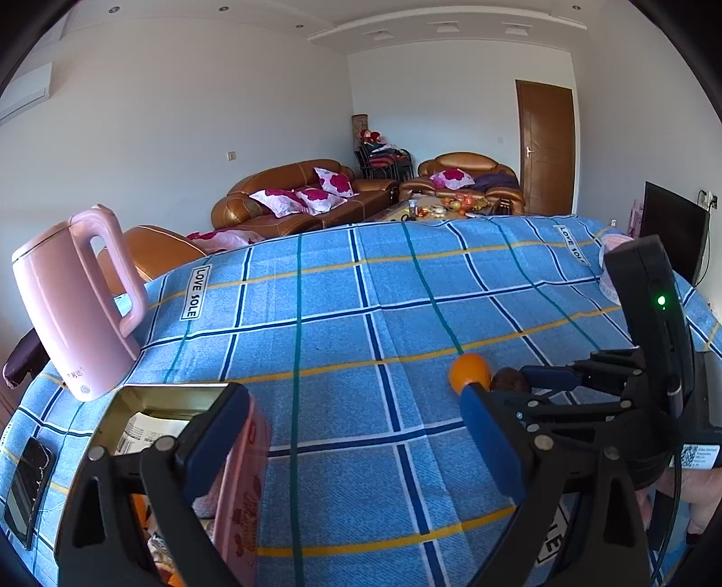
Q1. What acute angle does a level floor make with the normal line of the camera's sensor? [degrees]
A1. approx. 32 degrees

